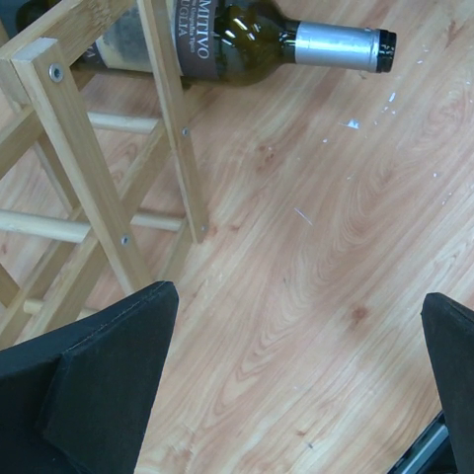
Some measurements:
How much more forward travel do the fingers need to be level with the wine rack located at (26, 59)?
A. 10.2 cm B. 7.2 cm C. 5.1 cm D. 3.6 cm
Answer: B
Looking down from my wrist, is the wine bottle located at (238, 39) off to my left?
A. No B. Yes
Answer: B
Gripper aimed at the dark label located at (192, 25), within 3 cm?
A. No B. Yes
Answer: A
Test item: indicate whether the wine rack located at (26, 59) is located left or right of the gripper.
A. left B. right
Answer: A
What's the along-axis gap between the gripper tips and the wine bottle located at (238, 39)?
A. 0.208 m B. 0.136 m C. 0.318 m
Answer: A
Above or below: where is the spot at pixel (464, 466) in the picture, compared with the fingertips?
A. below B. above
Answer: A
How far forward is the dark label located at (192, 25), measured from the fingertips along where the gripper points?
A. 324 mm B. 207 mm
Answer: B
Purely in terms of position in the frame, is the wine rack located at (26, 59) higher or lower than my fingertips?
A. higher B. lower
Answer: A
